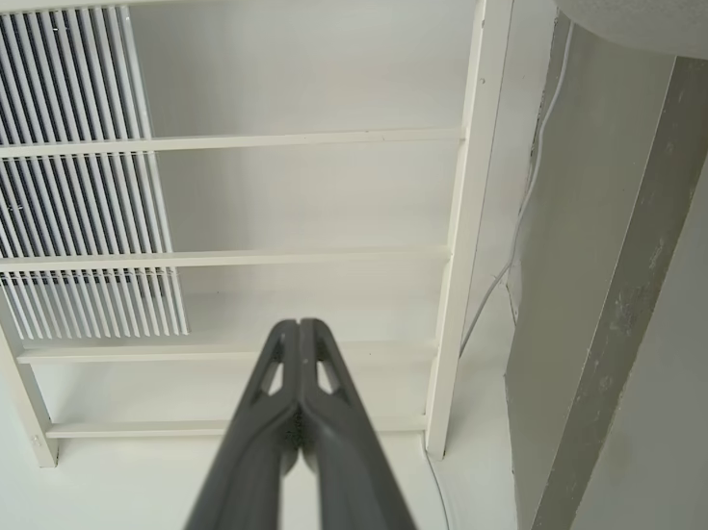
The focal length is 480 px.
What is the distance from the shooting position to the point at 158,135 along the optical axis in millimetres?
919

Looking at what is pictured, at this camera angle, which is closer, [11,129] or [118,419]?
[11,129]

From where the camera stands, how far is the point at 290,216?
3.365 feet

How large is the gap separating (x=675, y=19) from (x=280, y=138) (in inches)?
20.88

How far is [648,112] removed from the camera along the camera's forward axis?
2.046 ft

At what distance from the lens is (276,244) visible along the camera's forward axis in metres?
1.050

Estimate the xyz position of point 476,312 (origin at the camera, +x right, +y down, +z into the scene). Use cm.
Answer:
(27.0, 10.8, 109.4)

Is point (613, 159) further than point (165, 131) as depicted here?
No

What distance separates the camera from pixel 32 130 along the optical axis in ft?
2.333

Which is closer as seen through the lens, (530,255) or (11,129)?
(11,129)

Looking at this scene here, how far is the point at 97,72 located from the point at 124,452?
74.8 centimetres

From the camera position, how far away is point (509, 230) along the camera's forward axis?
104.8 centimetres

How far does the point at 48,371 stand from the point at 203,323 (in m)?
0.367

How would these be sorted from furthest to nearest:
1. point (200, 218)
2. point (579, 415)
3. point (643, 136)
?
point (200, 218), point (579, 415), point (643, 136)

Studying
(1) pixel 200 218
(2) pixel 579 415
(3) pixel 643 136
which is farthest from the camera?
(1) pixel 200 218

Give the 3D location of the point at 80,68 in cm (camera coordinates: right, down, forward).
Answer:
(-42.6, -31.0, 69.4)

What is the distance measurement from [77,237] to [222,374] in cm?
42.1

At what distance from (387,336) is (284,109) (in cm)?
55.1

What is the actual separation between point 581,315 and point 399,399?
0.409 meters

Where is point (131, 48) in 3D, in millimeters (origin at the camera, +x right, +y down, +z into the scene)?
(-337, -331, 688)

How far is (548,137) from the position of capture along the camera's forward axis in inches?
34.42

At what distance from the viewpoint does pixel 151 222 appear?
0.799 meters

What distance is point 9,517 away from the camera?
2.764 feet
